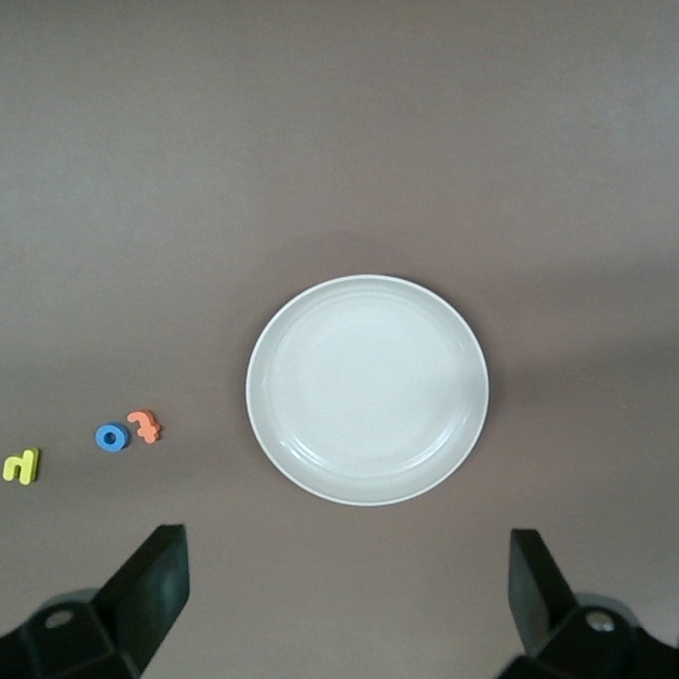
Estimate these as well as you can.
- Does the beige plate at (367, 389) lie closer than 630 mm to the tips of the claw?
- Yes.
